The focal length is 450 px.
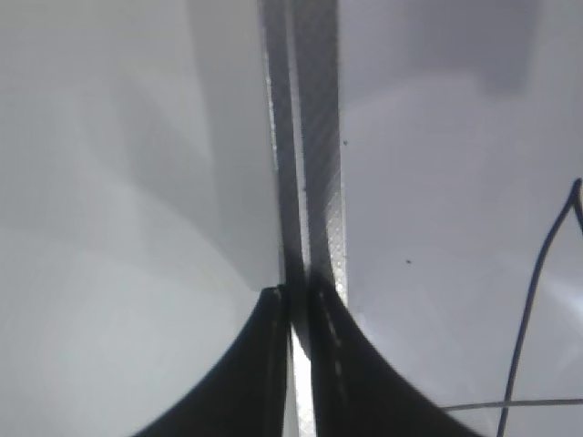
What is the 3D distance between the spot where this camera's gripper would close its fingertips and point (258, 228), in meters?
0.04

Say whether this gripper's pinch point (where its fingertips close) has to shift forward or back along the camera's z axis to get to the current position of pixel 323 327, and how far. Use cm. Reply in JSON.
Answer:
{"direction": "back", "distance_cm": 2.5}

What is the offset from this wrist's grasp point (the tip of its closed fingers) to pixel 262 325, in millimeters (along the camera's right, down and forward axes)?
(-9, -10, -25)

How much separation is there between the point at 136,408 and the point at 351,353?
116 mm

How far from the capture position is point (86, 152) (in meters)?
0.13

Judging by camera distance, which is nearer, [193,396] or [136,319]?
[193,396]

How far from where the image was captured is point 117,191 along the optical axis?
0.14m

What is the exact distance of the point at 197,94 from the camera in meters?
0.13

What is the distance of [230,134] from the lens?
0.13 m

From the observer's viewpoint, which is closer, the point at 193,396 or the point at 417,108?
the point at 193,396

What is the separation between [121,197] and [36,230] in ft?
0.09

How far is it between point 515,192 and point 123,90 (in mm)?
124

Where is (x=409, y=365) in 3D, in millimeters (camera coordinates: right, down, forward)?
(43, 59, 165)

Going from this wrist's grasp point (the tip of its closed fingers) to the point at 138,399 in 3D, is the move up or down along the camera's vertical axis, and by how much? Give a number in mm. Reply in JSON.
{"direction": "down", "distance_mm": 36}

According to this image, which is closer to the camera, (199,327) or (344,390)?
(344,390)

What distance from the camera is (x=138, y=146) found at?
5.22 inches

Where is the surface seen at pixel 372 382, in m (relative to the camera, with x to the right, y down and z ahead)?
(0.013, 0.030, 0.075)

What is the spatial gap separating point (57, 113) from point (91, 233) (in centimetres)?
3.7

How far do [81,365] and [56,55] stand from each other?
103 mm

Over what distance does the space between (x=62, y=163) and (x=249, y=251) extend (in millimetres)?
62

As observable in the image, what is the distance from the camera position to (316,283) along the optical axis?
13.1 cm

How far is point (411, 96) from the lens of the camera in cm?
13.0

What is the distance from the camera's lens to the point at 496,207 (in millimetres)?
148

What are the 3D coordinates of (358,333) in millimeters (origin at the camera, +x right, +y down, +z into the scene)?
(14, 27, 93)

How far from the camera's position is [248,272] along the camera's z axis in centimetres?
14.9
